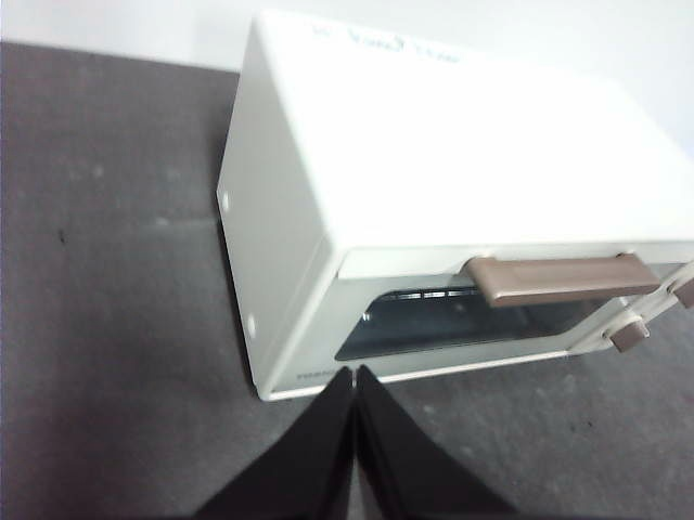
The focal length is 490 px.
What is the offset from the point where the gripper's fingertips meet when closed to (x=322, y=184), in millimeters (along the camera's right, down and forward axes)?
(-17, -67, 116)

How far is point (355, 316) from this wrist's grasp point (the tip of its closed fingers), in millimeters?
162

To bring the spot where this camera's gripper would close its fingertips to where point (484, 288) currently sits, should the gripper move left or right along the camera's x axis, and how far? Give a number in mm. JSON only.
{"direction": "right", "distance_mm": 66}

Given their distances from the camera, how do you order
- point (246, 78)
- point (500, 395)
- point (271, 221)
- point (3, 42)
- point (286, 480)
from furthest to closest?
point (3, 42) > point (500, 395) > point (246, 78) > point (271, 221) > point (286, 480)

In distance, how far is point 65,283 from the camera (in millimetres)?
385

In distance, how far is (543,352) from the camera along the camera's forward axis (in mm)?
462

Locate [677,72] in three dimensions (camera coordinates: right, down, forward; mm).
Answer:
(516, -303, 791)

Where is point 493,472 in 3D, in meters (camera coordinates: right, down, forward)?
(0.114, 0.175, 0.407)

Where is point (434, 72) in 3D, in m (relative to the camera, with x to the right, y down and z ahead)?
(0.057, -0.138, 0.360)

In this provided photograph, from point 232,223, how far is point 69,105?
0.26 m

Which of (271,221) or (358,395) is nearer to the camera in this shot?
(358,395)

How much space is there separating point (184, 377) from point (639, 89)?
816 mm

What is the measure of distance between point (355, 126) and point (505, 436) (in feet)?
1.01

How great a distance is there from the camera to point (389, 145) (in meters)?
0.28

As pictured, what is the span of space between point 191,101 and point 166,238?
0.22 meters

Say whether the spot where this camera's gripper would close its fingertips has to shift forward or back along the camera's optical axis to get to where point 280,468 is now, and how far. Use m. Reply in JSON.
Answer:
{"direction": "back", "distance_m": 0.046}

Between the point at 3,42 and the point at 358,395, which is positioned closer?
the point at 358,395

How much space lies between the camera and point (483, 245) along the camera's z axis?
10.13 inches

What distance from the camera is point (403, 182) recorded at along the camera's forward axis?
10.14 inches

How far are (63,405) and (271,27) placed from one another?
286 millimetres

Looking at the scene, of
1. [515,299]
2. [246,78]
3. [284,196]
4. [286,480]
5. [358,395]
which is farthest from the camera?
[246,78]

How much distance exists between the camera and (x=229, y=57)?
63.7cm

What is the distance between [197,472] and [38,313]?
167 mm

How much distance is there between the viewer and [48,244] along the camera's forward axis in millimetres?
401

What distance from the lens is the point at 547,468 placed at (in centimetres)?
42.7

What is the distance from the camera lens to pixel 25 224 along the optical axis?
0.41 meters

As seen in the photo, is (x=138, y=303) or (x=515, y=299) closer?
(x=515, y=299)
